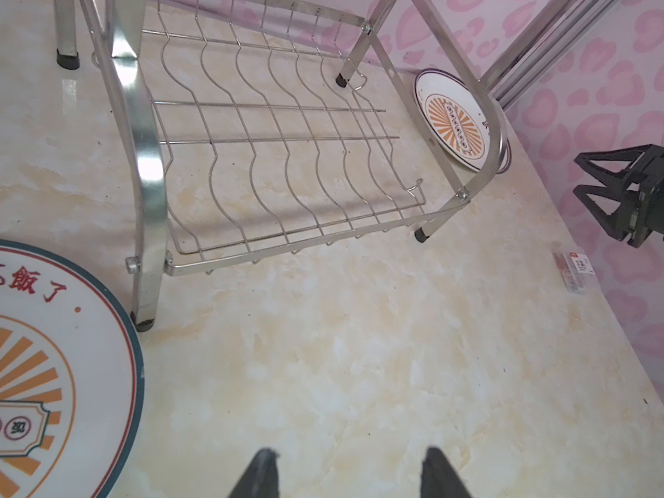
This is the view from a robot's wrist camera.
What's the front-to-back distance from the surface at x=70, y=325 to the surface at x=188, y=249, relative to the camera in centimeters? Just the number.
6.8

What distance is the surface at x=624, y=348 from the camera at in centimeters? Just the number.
57.3

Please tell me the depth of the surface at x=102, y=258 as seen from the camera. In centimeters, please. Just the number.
28.3

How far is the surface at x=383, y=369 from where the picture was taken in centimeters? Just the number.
35.2

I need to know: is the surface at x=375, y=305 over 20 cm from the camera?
Yes

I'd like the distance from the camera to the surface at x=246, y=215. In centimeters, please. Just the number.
35.6

